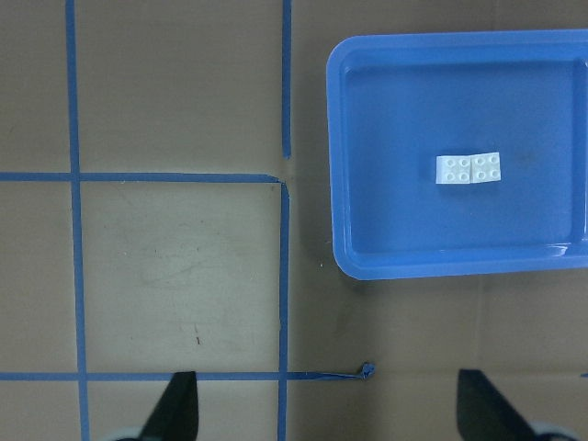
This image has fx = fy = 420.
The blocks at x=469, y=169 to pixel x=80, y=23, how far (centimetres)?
46.8 cm
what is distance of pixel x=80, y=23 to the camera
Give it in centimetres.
47.5 cm
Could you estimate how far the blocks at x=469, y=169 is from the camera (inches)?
19.0 in
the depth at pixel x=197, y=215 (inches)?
19.7 in
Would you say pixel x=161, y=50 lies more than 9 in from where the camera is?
yes
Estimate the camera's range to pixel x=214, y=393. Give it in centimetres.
52.3 cm
